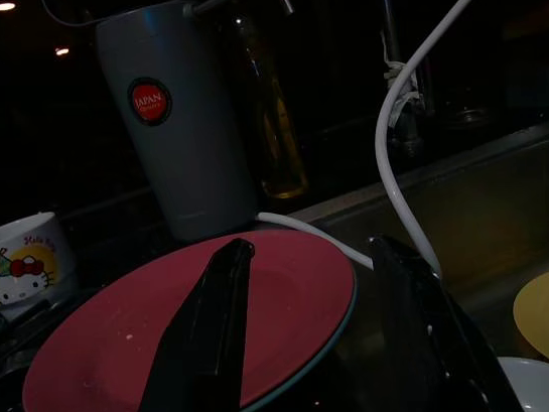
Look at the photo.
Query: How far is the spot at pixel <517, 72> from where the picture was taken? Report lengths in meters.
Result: 0.598 m.
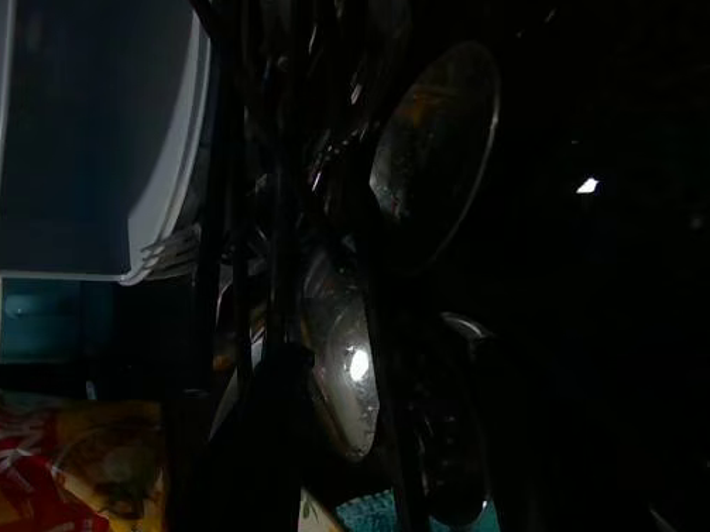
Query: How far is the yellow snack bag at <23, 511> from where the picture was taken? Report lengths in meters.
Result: 0.280 m.
